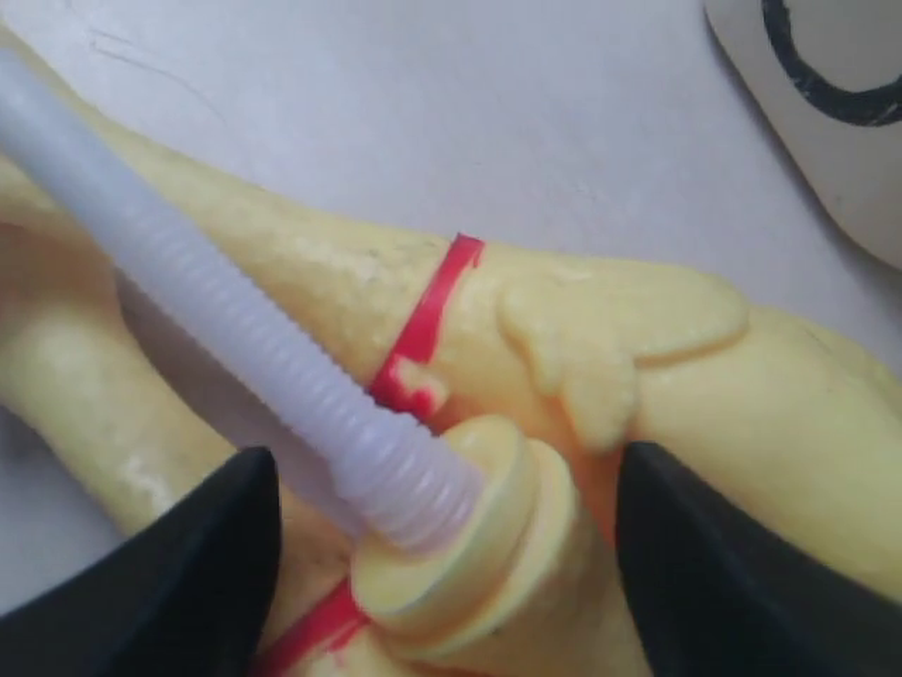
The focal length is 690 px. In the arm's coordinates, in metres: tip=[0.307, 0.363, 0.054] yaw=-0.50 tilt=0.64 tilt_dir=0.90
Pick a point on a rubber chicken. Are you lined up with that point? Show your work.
Rubber chicken: at (733, 411)
Where the gripper would land if it went straight down: (445, 493)
Error right in the image ≈ 0.051 m
Error up in the image ≈ 0.015 m
Image right, in the arm's axes = (cos(yaw), sin(yaw)) = (cos(-0.50), sin(-0.50)) = (0.878, -0.479)
Image up, in the arm's axes = (-sin(yaw), cos(yaw)) = (0.479, 0.878)
Move = error right × image right + error up × image up = 0.051 × (0.878, -0.479) + 0.015 × (0.479, 0.878) = (0.052, -0.011) m
New position = tip + move = (0.307, 0.363) + (0.052, -0.011) = (0.359, 0.352) m
Length of the move = √(0.052² + (-0.011)²) = 0.053 m
Lined up (within 0.02 m)? 0.053 ≥ 0.02, so no
